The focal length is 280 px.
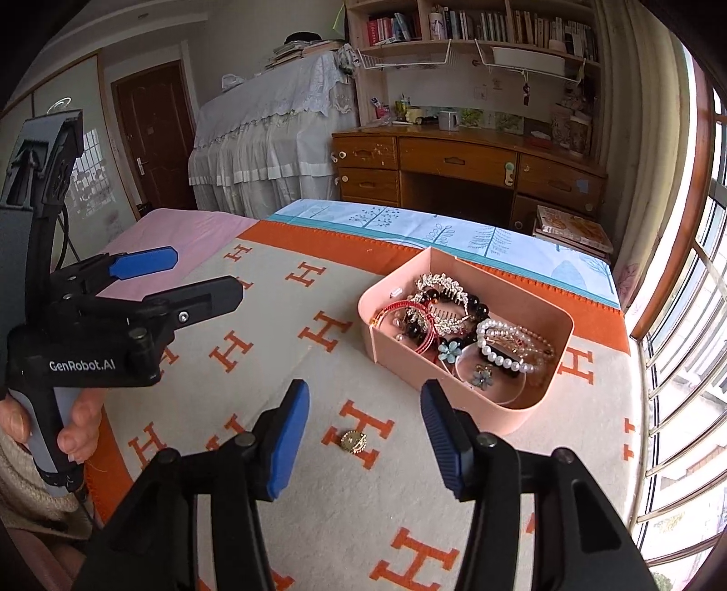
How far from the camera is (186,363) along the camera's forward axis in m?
0.28

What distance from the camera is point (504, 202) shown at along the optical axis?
1.09 m

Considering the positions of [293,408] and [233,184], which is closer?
[293,408]

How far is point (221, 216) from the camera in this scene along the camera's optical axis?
98.7 centimetres

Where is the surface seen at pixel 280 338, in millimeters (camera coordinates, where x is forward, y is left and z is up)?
(291, 91, -27)

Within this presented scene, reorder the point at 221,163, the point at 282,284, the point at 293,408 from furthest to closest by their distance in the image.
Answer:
1. the point at 221,163
2. the point at 282,284
3. the point at 293,408

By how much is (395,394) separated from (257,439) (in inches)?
6.53

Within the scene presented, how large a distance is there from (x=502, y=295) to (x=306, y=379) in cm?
20.9

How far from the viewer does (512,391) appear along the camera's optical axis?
0.662 ft

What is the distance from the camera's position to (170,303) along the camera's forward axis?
0.10 m

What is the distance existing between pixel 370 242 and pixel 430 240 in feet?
0.30

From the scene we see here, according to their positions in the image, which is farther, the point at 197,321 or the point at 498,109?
the point at 498,109

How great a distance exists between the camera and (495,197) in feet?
3.73

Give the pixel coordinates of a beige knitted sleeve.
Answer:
(27, 478)

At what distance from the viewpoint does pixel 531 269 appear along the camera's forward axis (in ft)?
1.09

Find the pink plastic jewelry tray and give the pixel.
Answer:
(459, 380)

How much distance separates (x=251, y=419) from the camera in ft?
0.72

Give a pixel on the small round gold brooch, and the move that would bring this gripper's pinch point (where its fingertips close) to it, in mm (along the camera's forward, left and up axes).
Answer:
(353, 442), offset (66, 9, -62)

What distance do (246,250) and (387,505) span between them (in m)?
0.44

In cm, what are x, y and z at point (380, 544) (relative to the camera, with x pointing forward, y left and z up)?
(13.8, -1.1, -15.5)
